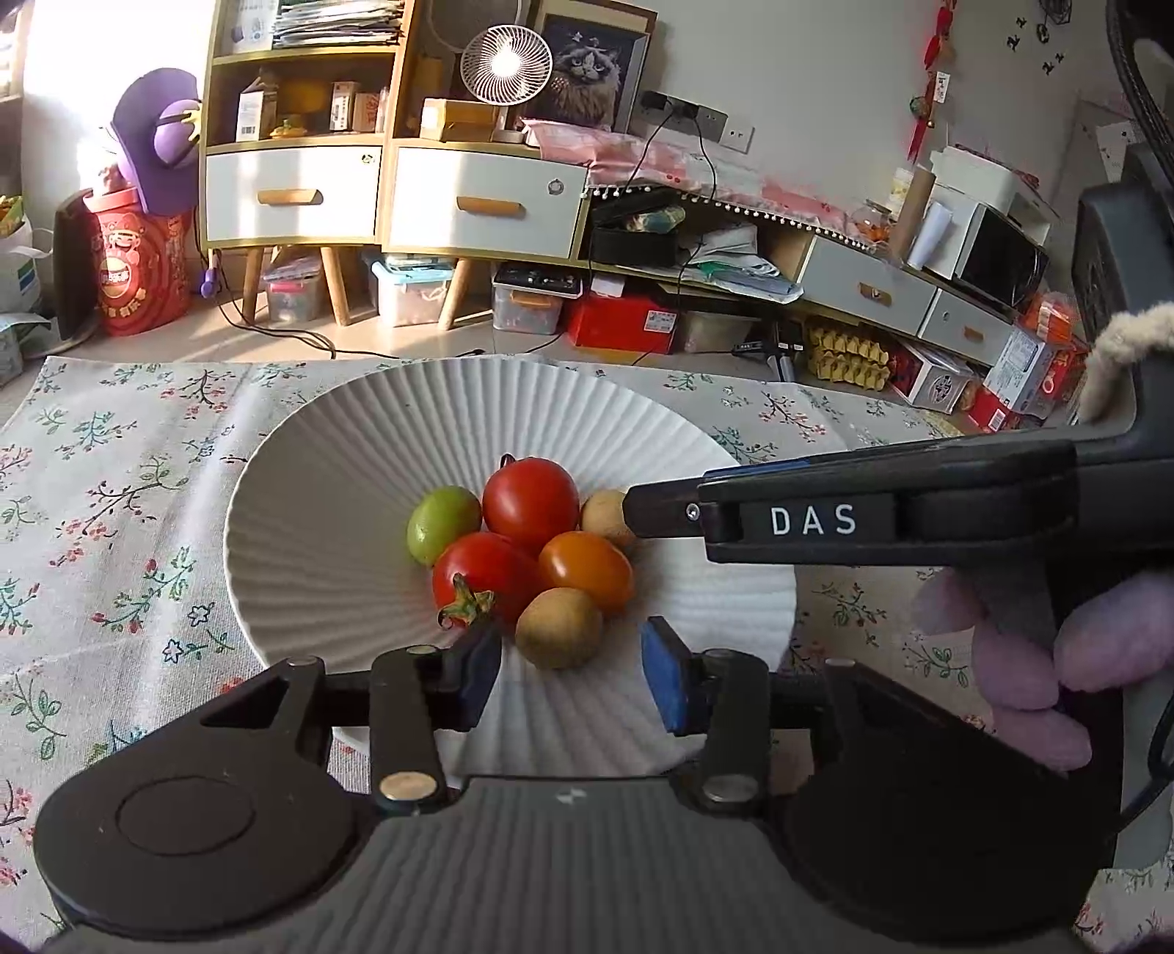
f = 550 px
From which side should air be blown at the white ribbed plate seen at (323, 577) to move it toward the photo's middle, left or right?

Left.

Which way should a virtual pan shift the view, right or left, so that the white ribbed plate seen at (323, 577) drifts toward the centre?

Left.

